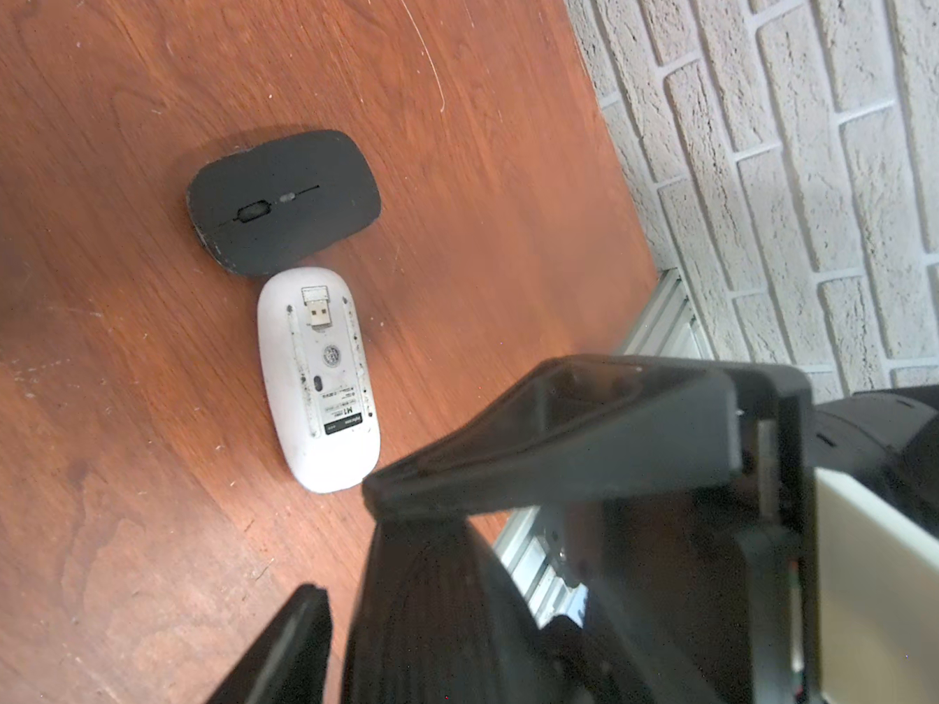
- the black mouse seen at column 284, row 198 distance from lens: 25.1 centimeters
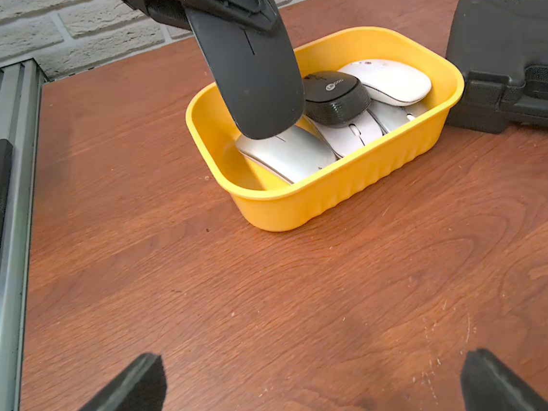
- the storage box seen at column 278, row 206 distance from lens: 25.2 centimeters
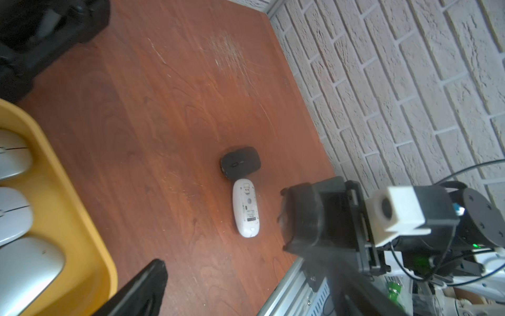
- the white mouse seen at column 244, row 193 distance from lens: 37.0 centimeters
